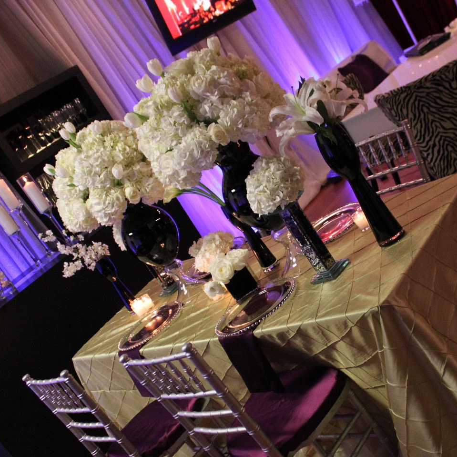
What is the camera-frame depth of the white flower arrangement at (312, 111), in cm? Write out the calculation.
Edges: (271, 121), (360, 96)
True size across the view ≈ 24.6 cm
Size in pixels = √((360 - 271)² + (121 - 96)²) = 92 px
Focal length ≈ 600 px
Distance from the camera = focal length × true size / size in pixels = 600 × 24.6 / 92 = 160.4 cm
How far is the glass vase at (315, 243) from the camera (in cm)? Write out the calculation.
Edges: (279, 210), (338, 276)
True size across the view ≈ 27.2 cm
Size in pixels = √((338 - 279)² + (276 - 210)²) = 89 px
Distance from the camera = focal length × true size / size in pixels = 600 × 27.2 / 89 = 183.4 cm
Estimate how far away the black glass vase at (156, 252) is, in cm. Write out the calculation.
Edges: (123, 214), (177, 284)
True size across the view ≈ 33.8 cm
Size in pixels = √((177 - 123)² + (284 - 214)²) = 88 px
Distance from the camera = focal length × true size / size in pixels = 600 × 33.8 / 88 = 230.5 cm
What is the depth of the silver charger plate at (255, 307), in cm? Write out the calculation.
Edges: (216, 333), (295, 283)
True size across the view ≈ 29.9 cm
Size in pixels = √((295 - 216)² + (333 - 283)²) = 93 px
Distance from the camera = focal length × true size / size in pixels = 600 × 29.9 / 93 = 192.9 cm
